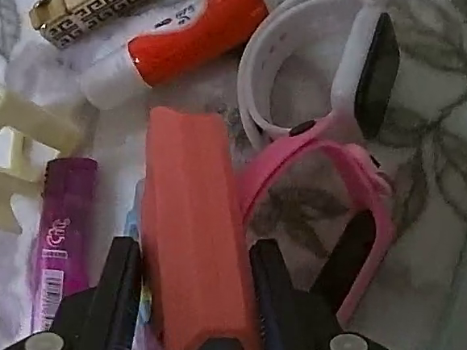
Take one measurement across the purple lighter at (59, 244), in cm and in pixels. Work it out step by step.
True span ≈ 2.0 cm
Edge pixels: (35, 243), (90, 246)
Apparent span = √((90 − 35)² + (246 − 243)²) = 55 px
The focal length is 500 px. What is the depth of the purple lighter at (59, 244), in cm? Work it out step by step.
Distance = focal length × true span ÷ apparent span = 500 × 2.0 ÷ 55 = 18.2 cm
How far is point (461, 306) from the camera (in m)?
0.127
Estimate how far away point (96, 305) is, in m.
0.090
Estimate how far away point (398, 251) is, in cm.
14.3
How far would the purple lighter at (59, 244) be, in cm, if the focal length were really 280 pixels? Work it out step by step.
Distance = focal length × true span ÷ apparent span = 280 × 2.0 ÷ 55 = 10.2 cm
